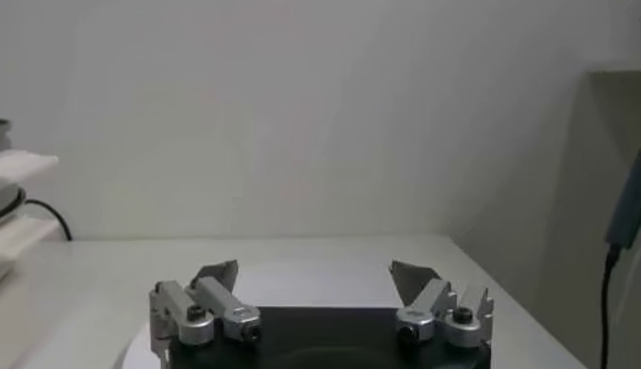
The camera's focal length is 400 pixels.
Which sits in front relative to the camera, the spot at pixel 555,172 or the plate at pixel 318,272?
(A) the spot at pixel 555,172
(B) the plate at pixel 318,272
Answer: B
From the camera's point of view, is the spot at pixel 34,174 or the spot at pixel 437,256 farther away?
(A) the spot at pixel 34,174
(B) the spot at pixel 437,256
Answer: B
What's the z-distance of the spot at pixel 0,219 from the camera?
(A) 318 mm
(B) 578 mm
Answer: A
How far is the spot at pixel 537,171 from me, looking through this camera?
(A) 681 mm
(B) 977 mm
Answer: A
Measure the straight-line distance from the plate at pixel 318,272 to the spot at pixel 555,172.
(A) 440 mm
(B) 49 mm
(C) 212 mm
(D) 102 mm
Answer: A
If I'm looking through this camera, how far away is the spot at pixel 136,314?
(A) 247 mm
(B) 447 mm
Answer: B
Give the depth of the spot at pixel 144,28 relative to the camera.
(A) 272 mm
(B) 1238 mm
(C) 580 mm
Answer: C
